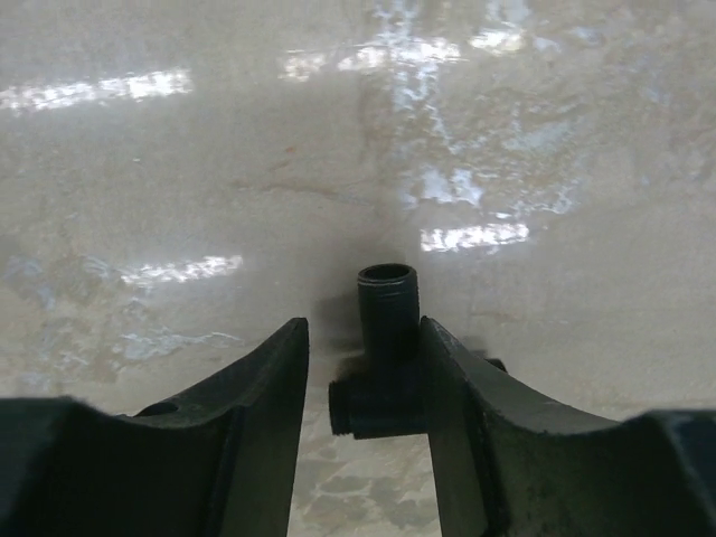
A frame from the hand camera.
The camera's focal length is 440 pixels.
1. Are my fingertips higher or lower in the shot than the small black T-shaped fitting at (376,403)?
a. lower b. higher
b
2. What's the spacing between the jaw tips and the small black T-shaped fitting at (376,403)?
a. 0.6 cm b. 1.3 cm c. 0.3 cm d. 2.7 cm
d
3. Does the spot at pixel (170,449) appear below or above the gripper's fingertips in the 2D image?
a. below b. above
a
